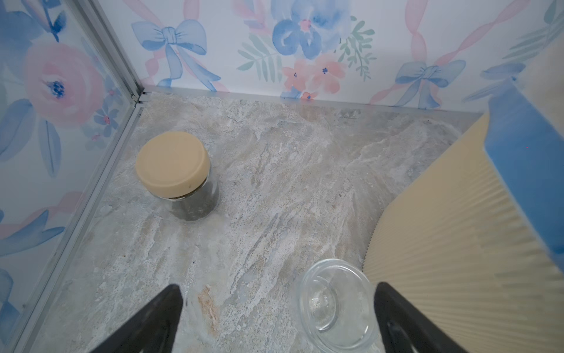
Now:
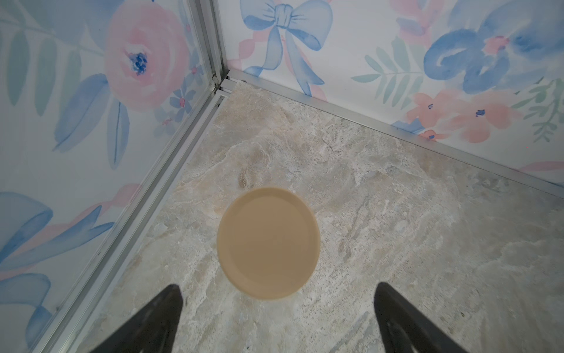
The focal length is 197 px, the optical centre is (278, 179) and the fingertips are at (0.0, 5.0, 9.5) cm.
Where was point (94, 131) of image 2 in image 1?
[28, 144]
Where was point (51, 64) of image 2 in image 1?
out of view
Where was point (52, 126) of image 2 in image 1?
out of view
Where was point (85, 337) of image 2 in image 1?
[56, 301]
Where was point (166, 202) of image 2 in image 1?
[107, 190]
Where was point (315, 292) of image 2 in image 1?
[238, 213]
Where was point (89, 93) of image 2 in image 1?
[17, 114]
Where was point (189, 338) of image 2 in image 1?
[146, 272]
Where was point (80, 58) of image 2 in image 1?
[4, 87]
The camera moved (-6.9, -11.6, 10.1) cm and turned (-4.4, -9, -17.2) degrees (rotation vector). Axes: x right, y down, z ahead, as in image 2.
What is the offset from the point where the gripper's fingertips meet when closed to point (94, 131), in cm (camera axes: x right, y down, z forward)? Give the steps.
In image 1: (28, 144)
Lens distortion: small
Corrected for the turn = (28, 144) rotated by (4.4, 9, 17.2) degrees = (110, 76)
Parallax in y = 76 - 131 = -55 px
Pixels from centre = 76 - 179 = -103 px
Depth = (focal length * move down - pixels from centre * move ahead) / parallax = (197 * (-11.6) - (-103) * 10.1) / (-55) = (-2285.2 - (-1040.3)) / (-55) = -1244.9 / (-55) = 22.6 cm
Right of the camera: about -21.0 cm
Down from the camera: about -5.3 cm
Offset = (right, down, depth) - fingertips = (-21.0, -5.3, 22.6) - (0.0, 5.0, 9.5) = (-21.0, -10.3, 13.1) cm
Between the fingers? no
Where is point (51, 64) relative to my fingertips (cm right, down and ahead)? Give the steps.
In image 1: out of view, so can't triangulate
Depth: about 17.2 cm
Right of the camera: about -19.8 cm
Down from the camera: about -9.5 cm
Offset = (right, down, depth) - fingertips = (-19.8, -9.5, 17.2) - (0.0, 5.0, 9.5) = (-19.8, -14.5, 7.7) cm
Between the fingers? no
